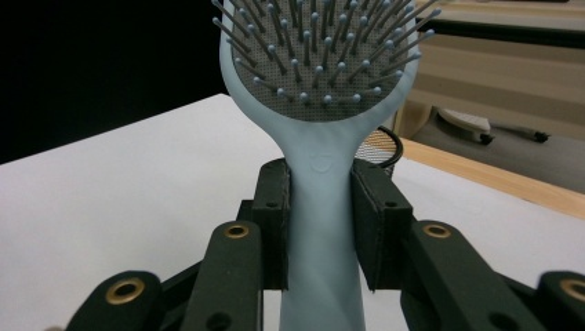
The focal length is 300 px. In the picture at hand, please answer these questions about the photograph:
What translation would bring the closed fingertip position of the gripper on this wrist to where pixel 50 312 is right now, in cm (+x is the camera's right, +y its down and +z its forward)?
(-19.3, 10.6, 11.5)

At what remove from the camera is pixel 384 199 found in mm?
73

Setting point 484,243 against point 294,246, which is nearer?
point 294,246

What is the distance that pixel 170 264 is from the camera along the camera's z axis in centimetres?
26.7

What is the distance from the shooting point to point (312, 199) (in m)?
0.083

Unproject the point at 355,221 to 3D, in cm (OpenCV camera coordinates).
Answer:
(1.8, 1.6, 8.6)

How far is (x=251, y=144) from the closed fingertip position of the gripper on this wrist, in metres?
0.349

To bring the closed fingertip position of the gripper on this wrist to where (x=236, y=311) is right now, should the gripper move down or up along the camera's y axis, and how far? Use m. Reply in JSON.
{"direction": "down", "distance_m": 0.017}

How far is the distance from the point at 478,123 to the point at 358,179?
194.6cm

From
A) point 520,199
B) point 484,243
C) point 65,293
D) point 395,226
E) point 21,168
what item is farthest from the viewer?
point 21,168

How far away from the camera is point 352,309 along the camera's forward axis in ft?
0.275

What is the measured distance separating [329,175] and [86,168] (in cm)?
42.0

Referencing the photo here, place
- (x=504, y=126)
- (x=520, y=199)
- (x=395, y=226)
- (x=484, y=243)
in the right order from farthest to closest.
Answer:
(x=504, y=126)
(x=520, y=199)
(x=484, y=243)
(x=395, y=226)

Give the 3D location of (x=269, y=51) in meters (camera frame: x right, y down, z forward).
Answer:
(-0.006, -0.032, 0.086)

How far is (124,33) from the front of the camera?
0.882 metres

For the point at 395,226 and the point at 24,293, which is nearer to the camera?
the point at 395,226

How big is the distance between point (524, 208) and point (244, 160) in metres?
0.339

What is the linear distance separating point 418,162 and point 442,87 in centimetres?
106.8

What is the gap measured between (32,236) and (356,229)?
13.64 inches

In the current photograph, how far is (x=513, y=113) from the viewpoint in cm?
120.3

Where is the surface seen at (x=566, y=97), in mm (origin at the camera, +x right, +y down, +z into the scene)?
(989, -245, 1074)

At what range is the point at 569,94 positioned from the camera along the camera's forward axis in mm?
1068

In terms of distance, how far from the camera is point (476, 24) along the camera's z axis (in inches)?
35.30

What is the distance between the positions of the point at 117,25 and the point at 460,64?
126.2cm

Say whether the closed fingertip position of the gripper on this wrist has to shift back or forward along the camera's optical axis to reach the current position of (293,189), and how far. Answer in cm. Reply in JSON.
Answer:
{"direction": "back", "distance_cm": 2.9}

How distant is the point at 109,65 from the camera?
0.880 meters

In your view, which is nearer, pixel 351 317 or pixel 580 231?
pixel 351 317
